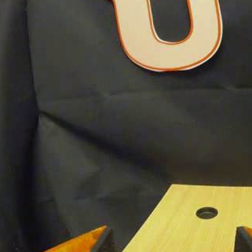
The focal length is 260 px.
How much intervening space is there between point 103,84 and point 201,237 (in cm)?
54.7

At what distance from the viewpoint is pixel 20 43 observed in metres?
0.781

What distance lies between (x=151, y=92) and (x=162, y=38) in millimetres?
170

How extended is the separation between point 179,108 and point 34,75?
55.3 centimetres

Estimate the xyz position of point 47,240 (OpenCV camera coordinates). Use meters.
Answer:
(-0.305, 0.465, 0.799)

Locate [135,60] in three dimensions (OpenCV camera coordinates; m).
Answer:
(0.021, -0.202, 0.665)

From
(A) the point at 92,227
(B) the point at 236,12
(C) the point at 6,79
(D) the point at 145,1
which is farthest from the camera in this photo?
(A) the point at 92,227

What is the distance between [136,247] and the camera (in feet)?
1.669

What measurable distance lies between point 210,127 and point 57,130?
529 millimetres

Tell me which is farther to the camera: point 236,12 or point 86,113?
point 86,113

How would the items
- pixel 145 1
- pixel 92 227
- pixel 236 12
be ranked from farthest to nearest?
pixel 92 227 > pixel 145 1 > pixel 236 12

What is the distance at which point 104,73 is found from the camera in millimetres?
732

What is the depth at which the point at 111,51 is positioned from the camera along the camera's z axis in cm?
69.2

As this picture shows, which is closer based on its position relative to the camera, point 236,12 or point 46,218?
point 236,12

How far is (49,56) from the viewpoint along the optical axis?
81.0 centimetres

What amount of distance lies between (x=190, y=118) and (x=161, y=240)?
36.5 cm

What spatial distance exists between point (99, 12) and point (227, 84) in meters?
0.429

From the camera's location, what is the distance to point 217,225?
522 millimetres

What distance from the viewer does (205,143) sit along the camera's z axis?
67.2 cm

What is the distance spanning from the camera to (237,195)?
62.9 centimetres

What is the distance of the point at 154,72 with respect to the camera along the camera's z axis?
2.139ft

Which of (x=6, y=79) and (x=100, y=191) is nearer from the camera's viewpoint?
(x=6, y=79)

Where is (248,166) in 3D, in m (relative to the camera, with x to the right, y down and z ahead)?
(0.341, 0.133, 0.637)
